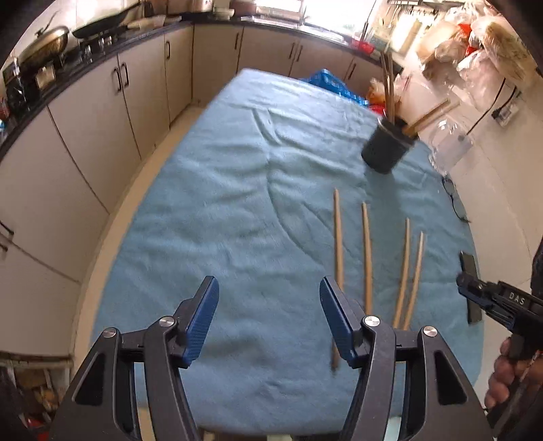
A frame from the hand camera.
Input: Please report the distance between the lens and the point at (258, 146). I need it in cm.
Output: I'd estimate 30.7 centimetres.
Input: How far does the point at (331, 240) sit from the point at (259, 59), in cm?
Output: I'd say 141.8 centimetres.
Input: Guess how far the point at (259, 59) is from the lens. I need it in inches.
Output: The depth is 42.5 inches.
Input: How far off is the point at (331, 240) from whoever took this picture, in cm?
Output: Looks like 25.6 centimetres.
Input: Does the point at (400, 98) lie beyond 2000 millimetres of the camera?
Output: no
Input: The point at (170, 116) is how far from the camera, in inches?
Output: The depth is 47.2 inches.
